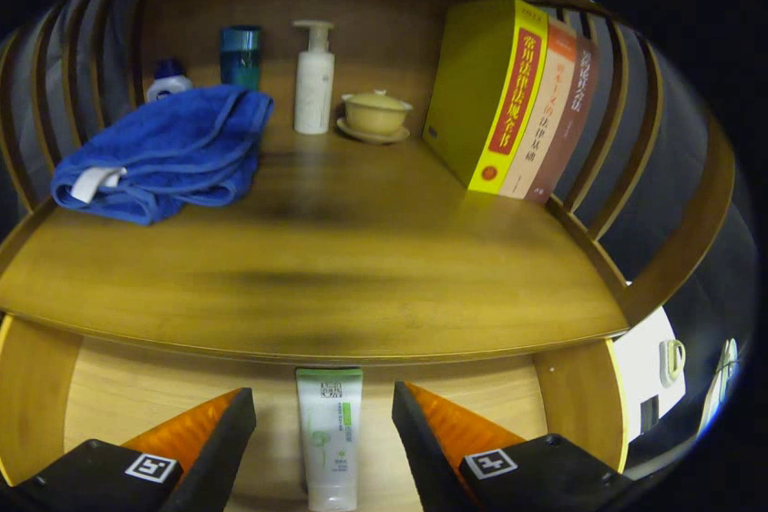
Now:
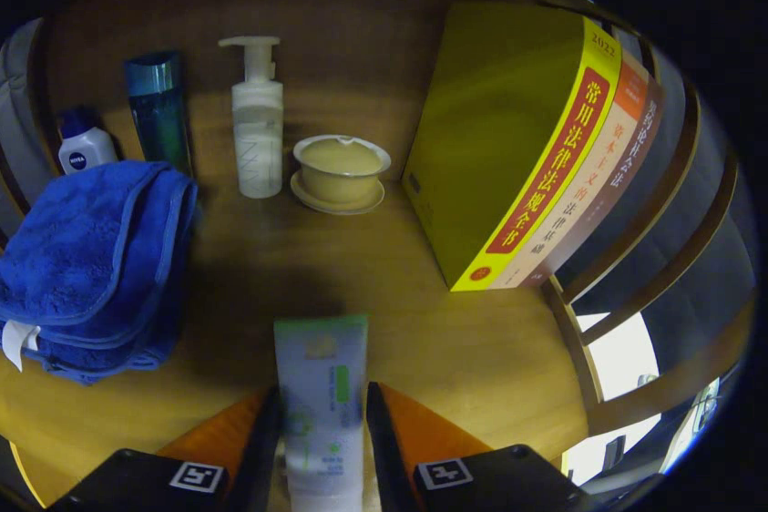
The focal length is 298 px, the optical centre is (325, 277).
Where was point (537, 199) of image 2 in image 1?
[515, 109]
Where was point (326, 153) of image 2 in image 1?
[365, 99]
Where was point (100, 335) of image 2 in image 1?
[193, 163]
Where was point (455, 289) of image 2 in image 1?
[471, 187]
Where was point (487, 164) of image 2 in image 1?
[478, 95]
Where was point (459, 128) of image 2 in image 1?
[459, 82]
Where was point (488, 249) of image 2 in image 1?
[489, 147]
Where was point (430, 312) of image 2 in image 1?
[453, 199]
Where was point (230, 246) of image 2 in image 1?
[290, 155]
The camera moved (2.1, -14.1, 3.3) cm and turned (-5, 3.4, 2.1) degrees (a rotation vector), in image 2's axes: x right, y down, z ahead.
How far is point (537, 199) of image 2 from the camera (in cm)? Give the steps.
In image 1: (515, 109)
Lens distortion: too large to triangulate
Depth ≈ 14.6 cm
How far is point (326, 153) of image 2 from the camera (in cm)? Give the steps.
In image 1: (365, 99)
Lens distortion: too large to triangulate
Depth ≈ 22.4 cm
